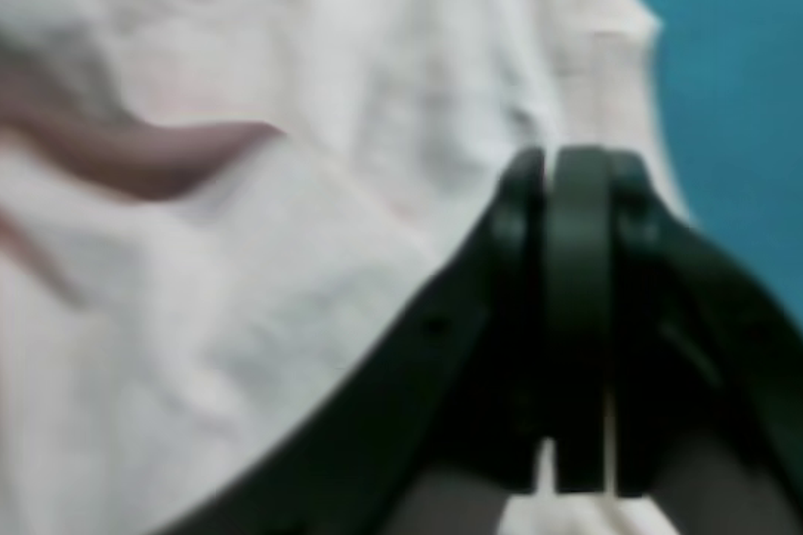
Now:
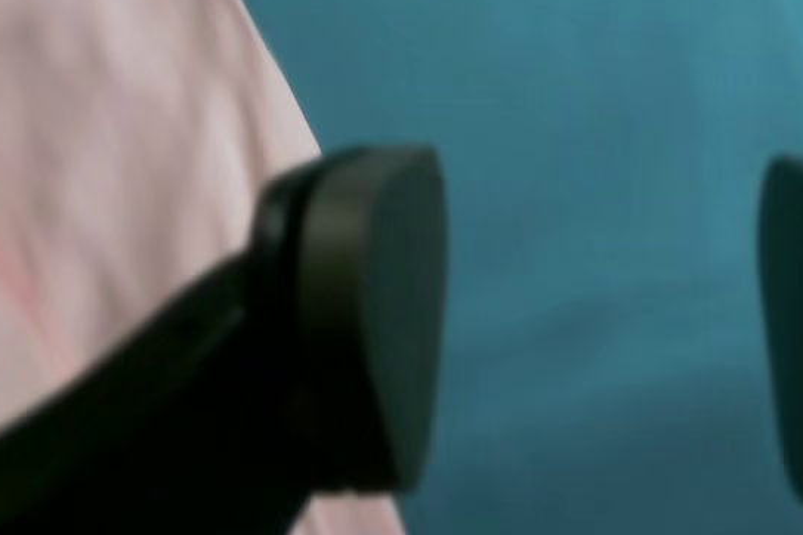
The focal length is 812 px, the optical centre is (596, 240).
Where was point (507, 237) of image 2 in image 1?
out of view
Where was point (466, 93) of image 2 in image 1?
[779, 102]
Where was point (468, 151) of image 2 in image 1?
[789, 164]
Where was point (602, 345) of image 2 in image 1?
out of view
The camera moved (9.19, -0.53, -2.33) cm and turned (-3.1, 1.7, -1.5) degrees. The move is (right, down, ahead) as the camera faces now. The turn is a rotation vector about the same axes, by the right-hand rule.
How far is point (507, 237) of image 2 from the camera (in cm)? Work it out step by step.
Same point in image 1: out of view, so can't triangulate
Depth by eye ≈ 25.4 cm
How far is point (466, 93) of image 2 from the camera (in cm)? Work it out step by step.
Same point in image 1: (779, 102)
Lens distortion: small
Corrected for the turn = (779, 102) rotated by (3.1, -1.7, 1.5) degrees = (760, 62)
Disparity in x = 760 - 466 = 294 px
Pixels from centre = 760 - 596 = 164 px
Depth = (focal length · move right - pixels from centre · move ahead) / disparity = (812 · 9.19 - 164 · (-2.33)) / 294 = (7462.28 - (-382.12)) / 294 = 7844.4 / 294 = 26.7 cm
